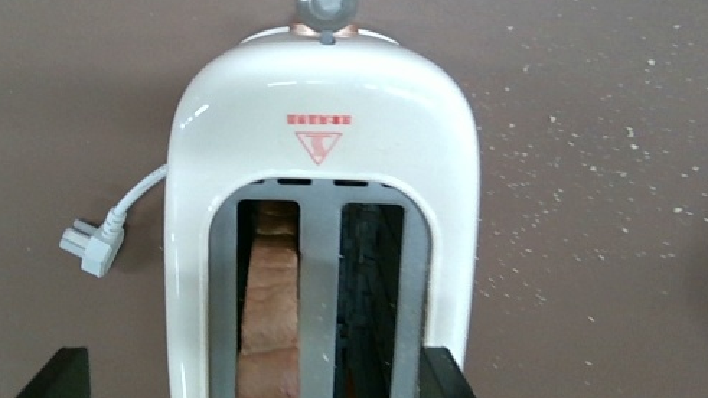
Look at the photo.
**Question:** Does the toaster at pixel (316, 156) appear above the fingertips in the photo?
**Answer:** Yes.

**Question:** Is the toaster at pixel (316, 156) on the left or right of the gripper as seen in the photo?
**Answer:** Pretty sure it's right.

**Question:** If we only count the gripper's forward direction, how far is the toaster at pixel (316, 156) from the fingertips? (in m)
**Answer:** Still 0.053 m.

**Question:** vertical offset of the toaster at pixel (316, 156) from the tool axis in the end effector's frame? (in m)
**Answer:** You'd move 0.054 m up.

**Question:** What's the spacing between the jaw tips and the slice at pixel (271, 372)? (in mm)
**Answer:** I estimate 9 mm.

